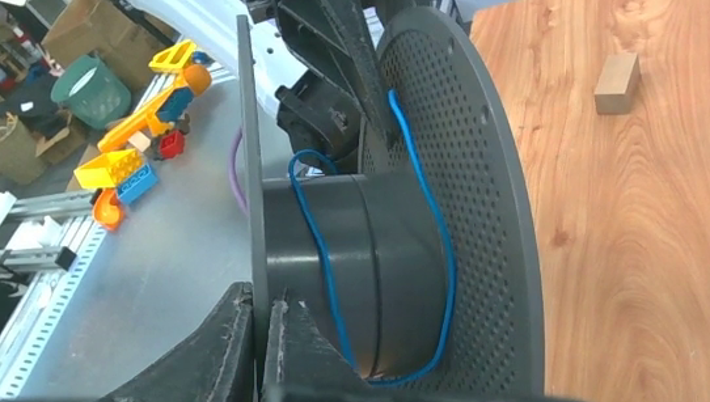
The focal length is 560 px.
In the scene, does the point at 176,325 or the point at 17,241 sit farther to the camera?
the point at 17,241

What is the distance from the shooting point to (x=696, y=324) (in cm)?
39.6

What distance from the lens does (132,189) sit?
2.642 ft

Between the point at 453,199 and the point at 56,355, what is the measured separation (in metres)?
0.672

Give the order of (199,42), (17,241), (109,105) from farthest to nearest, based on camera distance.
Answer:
1. (109,105)
2. (17,241)
3. (199,42)

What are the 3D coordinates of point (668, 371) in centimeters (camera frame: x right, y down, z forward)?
(20.0, 11.1, 38.4)

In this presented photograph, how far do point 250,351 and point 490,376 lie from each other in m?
0.088

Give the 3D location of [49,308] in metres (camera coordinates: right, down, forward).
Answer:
(-0.431, 0.151, 0.736)

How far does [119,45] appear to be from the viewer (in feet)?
10.089

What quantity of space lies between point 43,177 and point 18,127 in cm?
33.6

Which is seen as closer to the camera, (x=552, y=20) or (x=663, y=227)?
(x=663, y=227)

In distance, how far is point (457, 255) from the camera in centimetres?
18.5

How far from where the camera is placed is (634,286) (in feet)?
1.406

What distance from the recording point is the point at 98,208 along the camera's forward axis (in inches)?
31.37

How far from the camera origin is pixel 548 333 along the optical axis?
43.2cm

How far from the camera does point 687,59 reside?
53.9 centimetres

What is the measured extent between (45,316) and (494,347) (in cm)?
74.8

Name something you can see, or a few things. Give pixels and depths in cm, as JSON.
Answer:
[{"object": "small wooden block", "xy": [617, 81], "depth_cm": 52.4}]
